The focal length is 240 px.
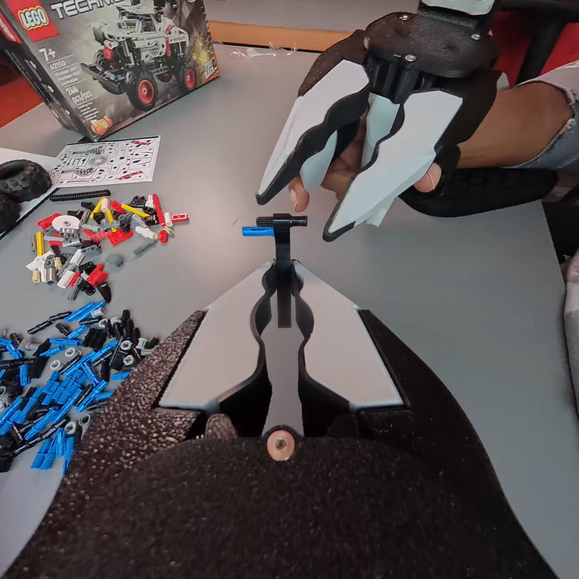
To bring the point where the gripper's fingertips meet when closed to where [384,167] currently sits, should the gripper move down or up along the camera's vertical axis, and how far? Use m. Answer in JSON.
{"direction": "up", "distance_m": 0.041}

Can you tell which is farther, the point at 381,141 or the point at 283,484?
the point at 381,141

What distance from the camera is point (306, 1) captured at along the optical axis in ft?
1.884

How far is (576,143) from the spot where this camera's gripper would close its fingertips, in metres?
0.301

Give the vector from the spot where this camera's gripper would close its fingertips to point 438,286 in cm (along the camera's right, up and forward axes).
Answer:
(13.7, -1.2, 7.1)

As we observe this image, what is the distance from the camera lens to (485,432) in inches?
6.52

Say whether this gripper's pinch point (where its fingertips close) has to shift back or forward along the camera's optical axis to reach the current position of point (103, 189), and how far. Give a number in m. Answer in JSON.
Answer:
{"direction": "forward", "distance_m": 0.148}

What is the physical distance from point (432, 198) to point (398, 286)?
108 mm

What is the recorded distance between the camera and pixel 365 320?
9.2 centimetres

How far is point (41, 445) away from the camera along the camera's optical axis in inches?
6.43

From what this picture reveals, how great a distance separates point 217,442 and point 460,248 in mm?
279

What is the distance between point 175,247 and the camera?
0.254 metres

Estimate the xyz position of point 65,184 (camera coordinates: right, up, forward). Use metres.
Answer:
(-0.278, 0.131, 0.302)

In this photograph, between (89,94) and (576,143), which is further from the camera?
(89,94)

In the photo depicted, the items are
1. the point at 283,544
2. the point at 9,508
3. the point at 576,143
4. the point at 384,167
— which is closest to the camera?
the point at 283,544

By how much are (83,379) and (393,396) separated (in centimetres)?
22.3

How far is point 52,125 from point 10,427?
1.462 feet

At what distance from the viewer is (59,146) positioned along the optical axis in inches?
13.79

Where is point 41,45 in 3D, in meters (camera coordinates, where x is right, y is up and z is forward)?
(-0.274, 0.269, 0.268)

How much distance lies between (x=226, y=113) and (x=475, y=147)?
0.351 metres

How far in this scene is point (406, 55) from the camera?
0.134 meters

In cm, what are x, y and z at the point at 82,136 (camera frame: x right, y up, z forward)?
(-31.0, 22.9, 36.4)

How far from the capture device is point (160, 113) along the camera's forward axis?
15.46 inches

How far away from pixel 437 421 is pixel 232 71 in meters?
0.622

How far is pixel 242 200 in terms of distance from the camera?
0.287 m

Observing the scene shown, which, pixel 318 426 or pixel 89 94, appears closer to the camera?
pixel 318 426

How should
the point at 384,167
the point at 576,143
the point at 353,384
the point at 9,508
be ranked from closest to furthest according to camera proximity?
the point at 353,384
the point at 384,167
the point at 9,508
the point at 576,143
